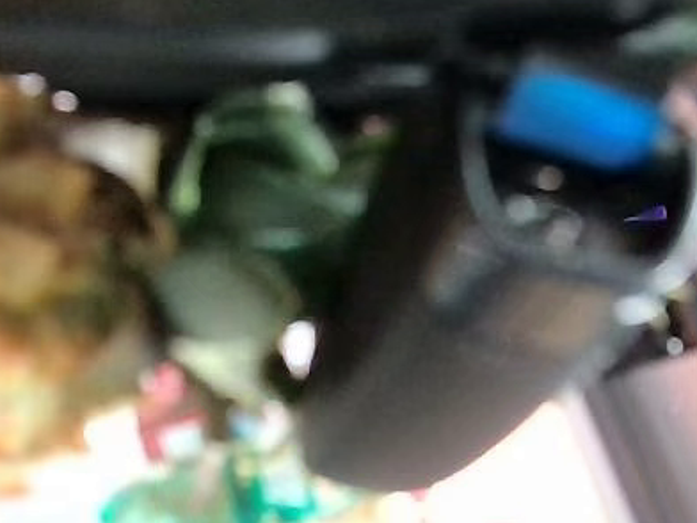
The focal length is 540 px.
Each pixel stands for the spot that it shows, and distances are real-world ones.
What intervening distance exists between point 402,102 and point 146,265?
0.156ft

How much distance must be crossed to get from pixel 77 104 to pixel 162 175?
1.7 centimetres

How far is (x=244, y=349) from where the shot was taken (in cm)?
8.7

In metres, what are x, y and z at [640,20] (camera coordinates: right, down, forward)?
(0.025, -0.021, 0.051)

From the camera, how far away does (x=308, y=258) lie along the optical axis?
0.09 metres

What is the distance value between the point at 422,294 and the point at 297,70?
30 mm

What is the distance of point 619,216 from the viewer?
0.06 metres

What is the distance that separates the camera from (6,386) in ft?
0.26

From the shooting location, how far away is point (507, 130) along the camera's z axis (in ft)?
0.19

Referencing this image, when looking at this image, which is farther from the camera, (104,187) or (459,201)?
(104,187)

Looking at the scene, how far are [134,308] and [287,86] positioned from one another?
0.146 feet

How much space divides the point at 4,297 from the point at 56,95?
1.26 inches

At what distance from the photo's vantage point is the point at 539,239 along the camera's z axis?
0.173ft

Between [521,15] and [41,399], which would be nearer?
[521,15]

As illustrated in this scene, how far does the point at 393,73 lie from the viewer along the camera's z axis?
66 millimetres

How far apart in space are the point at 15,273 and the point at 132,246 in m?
0.02

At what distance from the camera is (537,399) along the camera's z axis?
0.07 meters

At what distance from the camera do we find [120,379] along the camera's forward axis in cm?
9.0

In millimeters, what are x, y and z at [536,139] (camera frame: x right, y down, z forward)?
(19, -12, 57)

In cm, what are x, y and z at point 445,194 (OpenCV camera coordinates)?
(0.9, -0.6, 5.4)

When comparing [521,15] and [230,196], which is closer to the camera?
[521,15]
